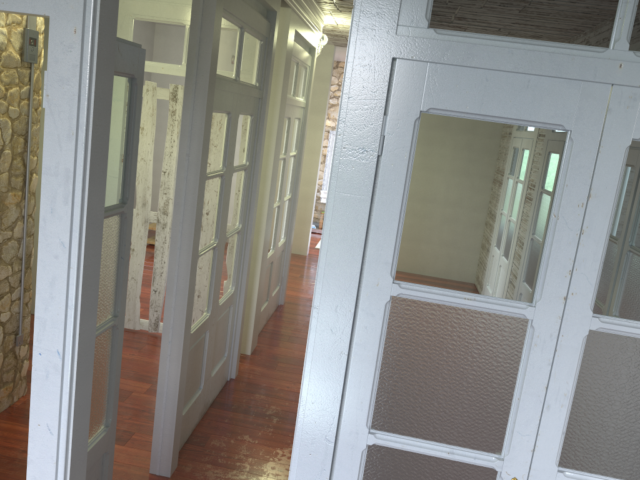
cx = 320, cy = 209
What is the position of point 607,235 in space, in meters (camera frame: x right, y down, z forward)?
(0.71, 0.06, 1.36)

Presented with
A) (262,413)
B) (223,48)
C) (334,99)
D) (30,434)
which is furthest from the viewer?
(334,99)

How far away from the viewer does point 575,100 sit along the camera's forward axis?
1322 millimetres

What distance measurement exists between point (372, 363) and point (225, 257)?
20.1 ft

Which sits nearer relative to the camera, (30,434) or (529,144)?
(529,144)

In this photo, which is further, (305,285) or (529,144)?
(305,285)

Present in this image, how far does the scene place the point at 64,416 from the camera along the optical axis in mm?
1650

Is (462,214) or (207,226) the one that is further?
(207,226)

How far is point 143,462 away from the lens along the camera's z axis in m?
3.08

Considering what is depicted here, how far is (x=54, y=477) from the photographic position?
1671mm

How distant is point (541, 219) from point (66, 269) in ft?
4.24

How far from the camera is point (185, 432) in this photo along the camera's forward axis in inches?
129

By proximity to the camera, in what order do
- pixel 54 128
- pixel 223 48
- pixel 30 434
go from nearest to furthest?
pixel 54 128
pixel 30 434
pixel 223 48

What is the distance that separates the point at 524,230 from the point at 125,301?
148 centimetres

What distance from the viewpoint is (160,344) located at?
4.58 meters

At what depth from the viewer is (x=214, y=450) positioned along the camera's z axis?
10.7 ft

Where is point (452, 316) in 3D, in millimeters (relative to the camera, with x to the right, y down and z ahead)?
(347, 283, 1455)

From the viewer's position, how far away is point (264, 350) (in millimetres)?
4728

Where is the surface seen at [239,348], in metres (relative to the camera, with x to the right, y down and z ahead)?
(-0.61, 1.05, 4.17)

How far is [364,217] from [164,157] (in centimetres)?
339

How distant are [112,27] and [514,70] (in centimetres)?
108

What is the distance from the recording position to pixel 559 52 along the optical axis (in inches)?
51.6

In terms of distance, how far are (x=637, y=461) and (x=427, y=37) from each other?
1.22 m
